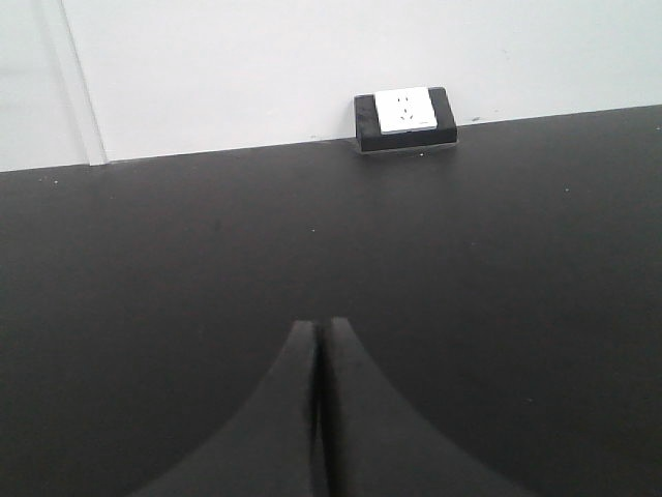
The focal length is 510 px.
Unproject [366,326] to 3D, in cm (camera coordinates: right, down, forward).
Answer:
(3.4, 7.8, 38.9)

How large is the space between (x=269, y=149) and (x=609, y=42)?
0.576 m

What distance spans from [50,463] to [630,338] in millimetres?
378

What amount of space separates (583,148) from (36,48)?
2.642 ft

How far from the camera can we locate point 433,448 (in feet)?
0.227

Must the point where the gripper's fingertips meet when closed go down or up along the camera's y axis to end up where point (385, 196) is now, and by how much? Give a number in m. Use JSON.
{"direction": "up", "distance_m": 0.065}

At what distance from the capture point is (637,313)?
0.378 meters

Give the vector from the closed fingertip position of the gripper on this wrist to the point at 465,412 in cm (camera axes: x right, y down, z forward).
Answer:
(8.6, 8.2, 18.6)

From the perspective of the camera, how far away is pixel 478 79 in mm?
847

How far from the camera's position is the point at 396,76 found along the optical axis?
83.8 centimetres

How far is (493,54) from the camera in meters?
0.830

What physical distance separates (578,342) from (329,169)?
43.6 centimetres

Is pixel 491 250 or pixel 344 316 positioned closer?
pixel 344 316

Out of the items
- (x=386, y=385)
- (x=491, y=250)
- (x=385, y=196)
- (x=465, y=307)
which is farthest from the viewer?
(x=385, y=196)

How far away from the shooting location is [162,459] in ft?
0.955

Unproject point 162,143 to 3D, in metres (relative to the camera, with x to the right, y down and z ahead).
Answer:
(-0.265, -0.136, 0.856)

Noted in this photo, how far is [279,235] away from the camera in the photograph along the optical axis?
1.781ft

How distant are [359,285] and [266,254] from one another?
112 mm

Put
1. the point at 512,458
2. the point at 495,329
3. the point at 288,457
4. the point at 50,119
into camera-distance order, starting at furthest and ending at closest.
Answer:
the point at 50,119, the point at 495,329, the point at 512,458, the point at 288,457

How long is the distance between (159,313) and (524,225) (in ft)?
1.185

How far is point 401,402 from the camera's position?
81 millimetres

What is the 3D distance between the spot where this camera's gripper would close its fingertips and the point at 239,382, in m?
0.243

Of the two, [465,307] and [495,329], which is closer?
[495,329]

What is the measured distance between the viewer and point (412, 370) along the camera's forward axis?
0.343m

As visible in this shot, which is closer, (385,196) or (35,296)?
(35,296)

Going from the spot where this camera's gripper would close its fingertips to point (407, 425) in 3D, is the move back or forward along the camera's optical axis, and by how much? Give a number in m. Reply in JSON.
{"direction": "back", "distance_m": 0.045}

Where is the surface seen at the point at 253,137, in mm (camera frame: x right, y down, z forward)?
(-115, -148, 866)
